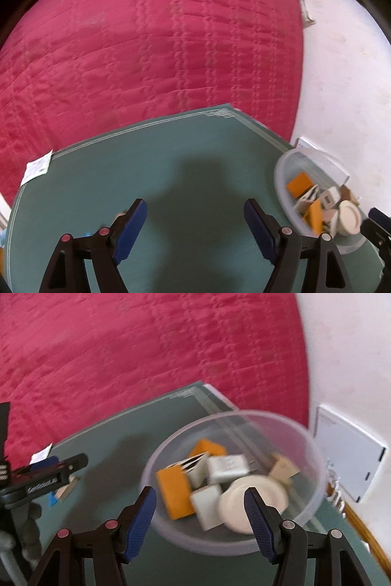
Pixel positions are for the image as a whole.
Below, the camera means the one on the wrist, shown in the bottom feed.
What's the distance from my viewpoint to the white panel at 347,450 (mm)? Roughly 567 millimeters.
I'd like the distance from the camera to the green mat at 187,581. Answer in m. About 0.128 meters from the camera.
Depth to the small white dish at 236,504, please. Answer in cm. Roughly 16.3 centimeters from the viewpoint.
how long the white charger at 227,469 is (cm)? 4.8 centimeters end to end.
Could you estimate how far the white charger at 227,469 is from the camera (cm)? It's 19.1 centimeters away.
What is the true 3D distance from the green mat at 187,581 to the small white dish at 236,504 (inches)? About 3.6 inches, straight-line.
